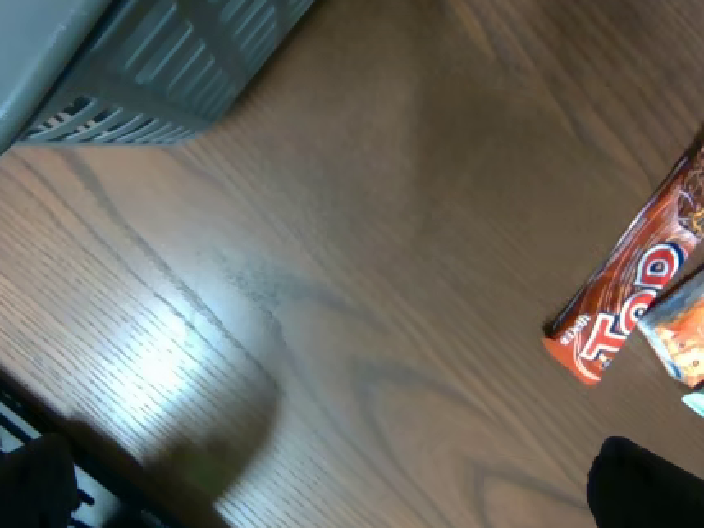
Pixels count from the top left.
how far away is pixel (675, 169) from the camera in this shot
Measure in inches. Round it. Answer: The depth is 14in.
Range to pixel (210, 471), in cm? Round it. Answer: 37cm from the camera.
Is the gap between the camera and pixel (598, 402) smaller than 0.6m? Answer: Yes.
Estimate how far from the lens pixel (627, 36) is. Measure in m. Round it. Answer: That's 0.36m.
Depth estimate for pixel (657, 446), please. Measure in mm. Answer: Approximately 385mm.
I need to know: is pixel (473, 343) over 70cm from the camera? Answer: No.
